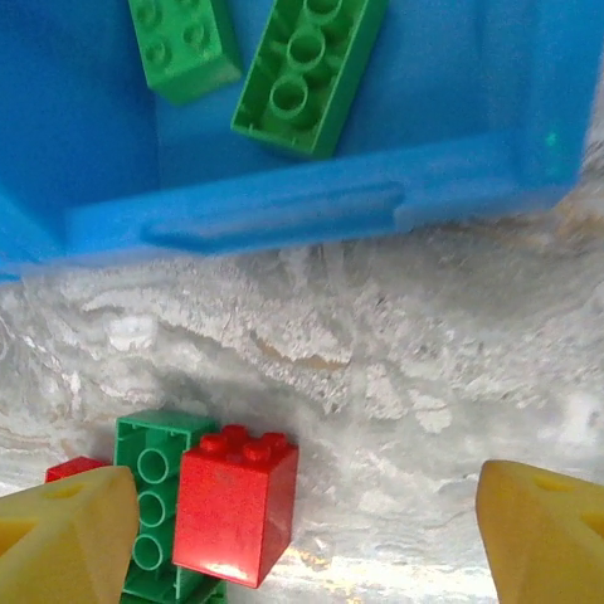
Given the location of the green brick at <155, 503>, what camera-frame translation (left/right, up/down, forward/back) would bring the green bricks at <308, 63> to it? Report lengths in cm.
Left by 5.6 cm, down by 15.1 cm, forward by 2.4 cm

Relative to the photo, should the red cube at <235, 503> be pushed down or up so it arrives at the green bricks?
Up

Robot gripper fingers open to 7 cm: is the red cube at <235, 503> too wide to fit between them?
No

